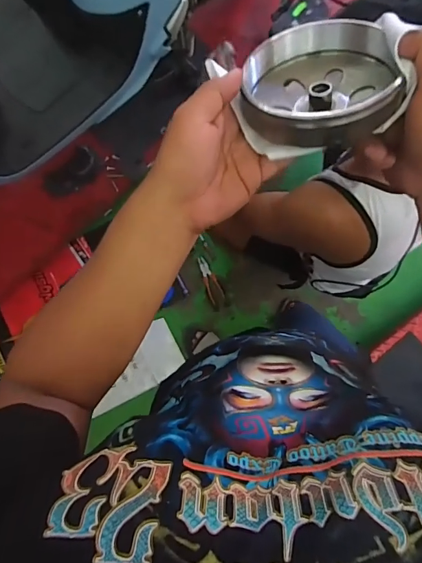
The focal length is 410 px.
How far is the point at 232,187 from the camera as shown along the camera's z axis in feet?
1.14

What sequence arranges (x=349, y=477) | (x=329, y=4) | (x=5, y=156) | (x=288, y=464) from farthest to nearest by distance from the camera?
(x=5, y=156)
(x=329, y=4)
(x=288, y=464)
(x=349, y=477)

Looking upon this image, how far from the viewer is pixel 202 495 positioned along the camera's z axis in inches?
9.27

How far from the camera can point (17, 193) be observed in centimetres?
132.3

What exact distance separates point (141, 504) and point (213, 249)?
1.30 m

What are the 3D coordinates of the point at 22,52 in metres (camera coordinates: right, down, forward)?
(-0.535, -0.652, 1.159)

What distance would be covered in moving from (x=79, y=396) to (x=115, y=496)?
0.15 m

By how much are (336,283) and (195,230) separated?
0.85m

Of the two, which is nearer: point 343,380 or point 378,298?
point 343,380

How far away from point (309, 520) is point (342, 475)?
0.108 ft

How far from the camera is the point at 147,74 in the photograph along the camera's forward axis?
110.2cm

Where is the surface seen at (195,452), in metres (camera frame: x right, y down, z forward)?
(-0.010, 0.110, 0.262)

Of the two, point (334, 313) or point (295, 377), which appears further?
point (334, 313)

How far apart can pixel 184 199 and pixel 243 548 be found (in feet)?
0.78

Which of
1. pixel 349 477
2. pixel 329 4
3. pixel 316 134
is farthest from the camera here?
pixel 329 4

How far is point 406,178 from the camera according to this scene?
345mm

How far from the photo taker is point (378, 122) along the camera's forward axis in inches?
12.50

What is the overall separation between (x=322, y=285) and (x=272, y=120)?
0.84 meters

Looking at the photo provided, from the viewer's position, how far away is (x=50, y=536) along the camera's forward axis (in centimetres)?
22.1

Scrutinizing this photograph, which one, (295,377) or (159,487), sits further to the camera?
(295,377)

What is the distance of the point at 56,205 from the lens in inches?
55.44

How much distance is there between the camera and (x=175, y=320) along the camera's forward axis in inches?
59.31

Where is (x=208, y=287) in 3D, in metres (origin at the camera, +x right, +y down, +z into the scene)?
(-0.008, 0.022, 1.471)
